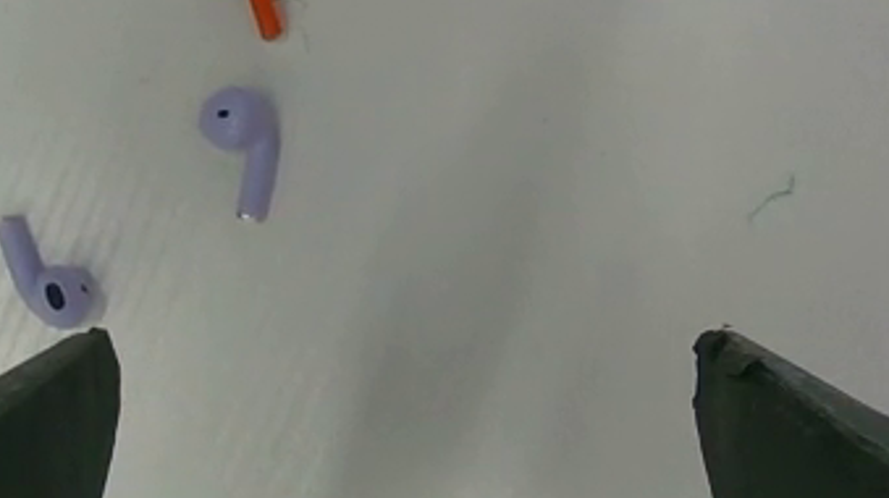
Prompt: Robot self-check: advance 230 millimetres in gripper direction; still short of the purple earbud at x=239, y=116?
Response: No.

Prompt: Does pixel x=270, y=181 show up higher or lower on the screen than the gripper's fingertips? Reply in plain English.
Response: In the 2D image, pixel x=270, y=181 appears higher than the gripper's fingertips.

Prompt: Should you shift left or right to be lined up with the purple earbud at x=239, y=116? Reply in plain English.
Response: Relative to my fingers, the purple earbud at x=239, y=116 is on my left.

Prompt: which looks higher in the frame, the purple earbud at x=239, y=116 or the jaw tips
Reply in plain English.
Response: The purple earbud at x=239, y=116 is higher in the frame.

